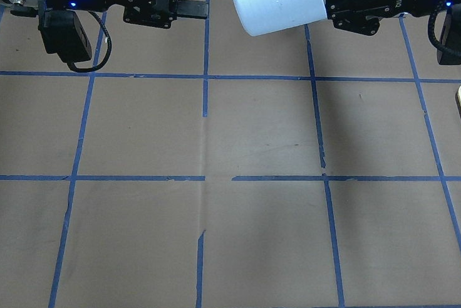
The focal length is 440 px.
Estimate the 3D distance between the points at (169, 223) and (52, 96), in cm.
38.1
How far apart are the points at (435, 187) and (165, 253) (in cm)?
53.8
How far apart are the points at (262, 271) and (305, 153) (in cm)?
24.8
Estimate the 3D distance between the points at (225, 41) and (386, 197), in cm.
49.0
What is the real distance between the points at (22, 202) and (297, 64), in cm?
63.1
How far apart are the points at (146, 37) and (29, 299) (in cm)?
58.3
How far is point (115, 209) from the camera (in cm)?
81.6
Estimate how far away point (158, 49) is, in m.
0.997
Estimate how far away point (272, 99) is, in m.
0.949
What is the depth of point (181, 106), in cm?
93.3
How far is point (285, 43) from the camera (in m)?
1.027
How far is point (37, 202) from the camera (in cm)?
81.0
